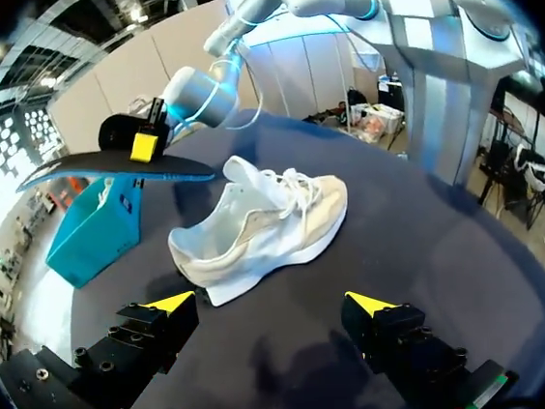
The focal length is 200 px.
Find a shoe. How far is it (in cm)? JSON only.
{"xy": [273, 220], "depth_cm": 24.2}
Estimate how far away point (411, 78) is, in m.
0.468
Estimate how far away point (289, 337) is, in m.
0.226
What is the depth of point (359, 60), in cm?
200.5
